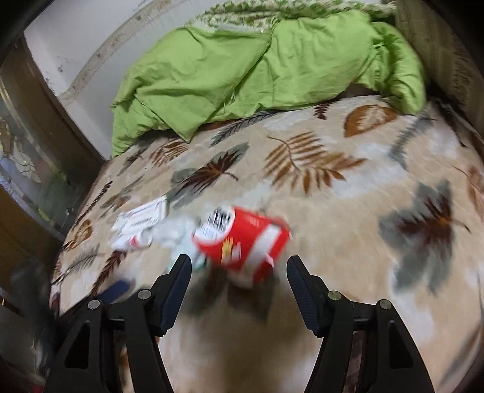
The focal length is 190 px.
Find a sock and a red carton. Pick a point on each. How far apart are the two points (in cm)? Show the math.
Sock: at (178, 233), depth ≈ 21.2 cm
Red carton: at (242, 239), depth ≈ 18.5 cm
Difference across the image ≈ 7.5 cm
Depth difference = 21.2 − 18.5 = 2.7 cm
Total distance = √(difference across the image² + depth difference²) = √(7.5² + 2.7²) = 8.0 cm
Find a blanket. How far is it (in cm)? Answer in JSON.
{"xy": [348, 212], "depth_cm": 18.4}
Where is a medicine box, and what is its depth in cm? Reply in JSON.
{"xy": [139, 219], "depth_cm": 29.1}
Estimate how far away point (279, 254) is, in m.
0.188
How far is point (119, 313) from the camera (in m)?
0.062
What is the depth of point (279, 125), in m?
0.344
